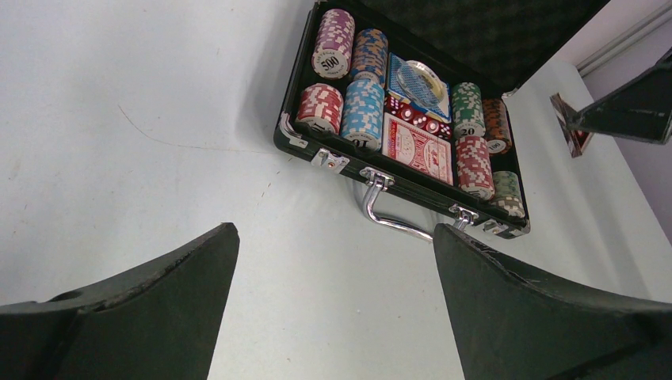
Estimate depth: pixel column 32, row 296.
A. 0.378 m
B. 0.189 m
B
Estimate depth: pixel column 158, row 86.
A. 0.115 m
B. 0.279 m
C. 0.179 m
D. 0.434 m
B
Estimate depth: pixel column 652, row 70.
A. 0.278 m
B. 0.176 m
A
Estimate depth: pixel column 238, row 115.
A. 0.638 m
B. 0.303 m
B
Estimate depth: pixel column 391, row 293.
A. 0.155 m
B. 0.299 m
B
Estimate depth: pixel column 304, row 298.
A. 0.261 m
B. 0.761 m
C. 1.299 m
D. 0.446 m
A
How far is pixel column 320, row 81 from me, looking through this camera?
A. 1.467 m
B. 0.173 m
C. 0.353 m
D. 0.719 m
C
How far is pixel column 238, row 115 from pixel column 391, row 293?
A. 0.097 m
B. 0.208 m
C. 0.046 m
B
